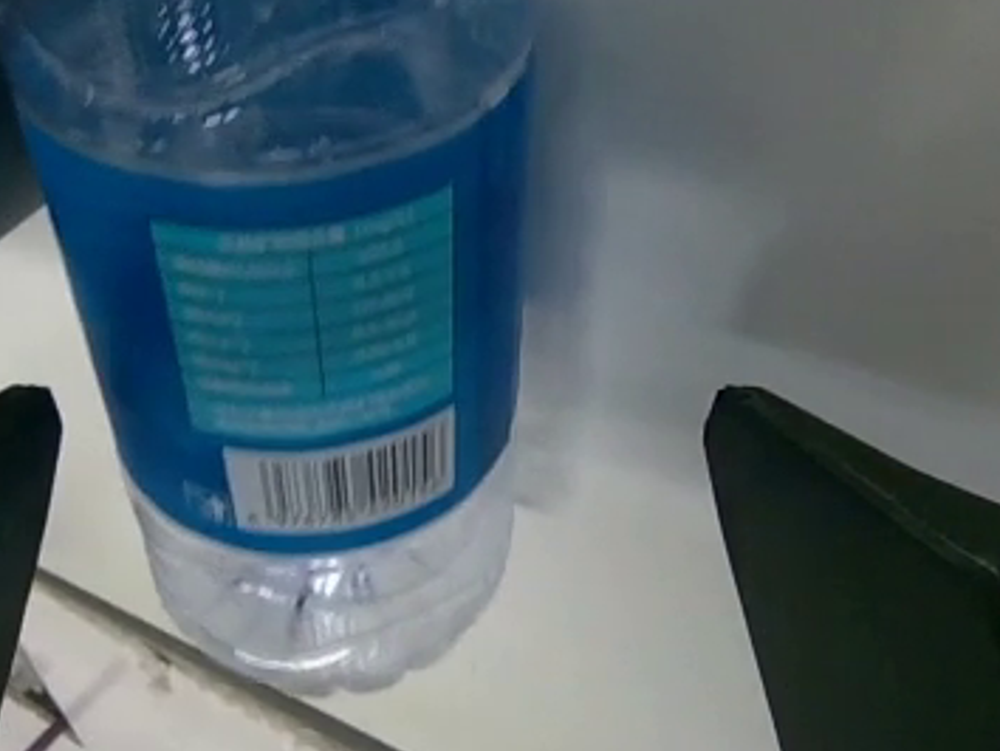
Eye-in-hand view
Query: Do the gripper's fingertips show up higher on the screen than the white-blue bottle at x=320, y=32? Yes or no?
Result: No.
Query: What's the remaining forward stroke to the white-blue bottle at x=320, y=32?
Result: The white-blue bottle at x=320, y=32: 0.9 cm.
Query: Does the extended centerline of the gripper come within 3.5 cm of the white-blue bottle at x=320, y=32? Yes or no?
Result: No.
